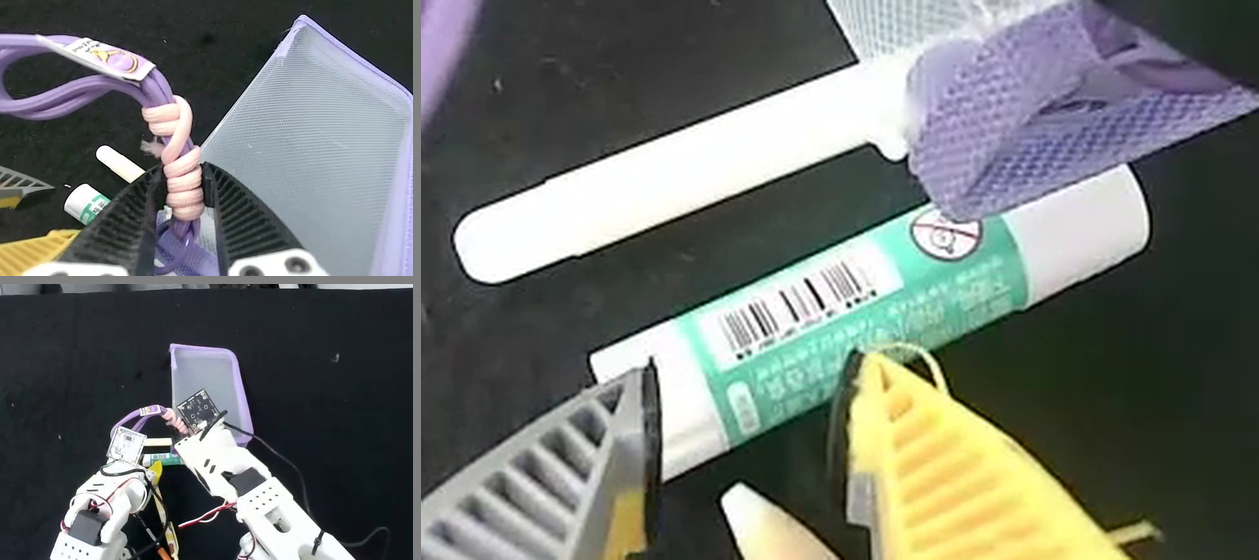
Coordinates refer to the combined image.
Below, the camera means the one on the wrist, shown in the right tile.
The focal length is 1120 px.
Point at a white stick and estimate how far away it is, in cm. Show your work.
Position in the image: (680, 175)
Opposite edges: (681, 130), (708, 208)
Span in the image = sqrt((708 - 681)^2 + (208 - 130)^2) = 83 px
Physical span: about 1.4 cm
Depth = focal length * physical span / span in the image = 1120 * 1.4 / 83 = 18.9 cm
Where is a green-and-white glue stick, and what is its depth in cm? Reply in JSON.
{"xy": [867, 312], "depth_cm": 18.3}
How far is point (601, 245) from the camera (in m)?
0.194
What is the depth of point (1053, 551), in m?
0.093
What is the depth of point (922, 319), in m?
0.184
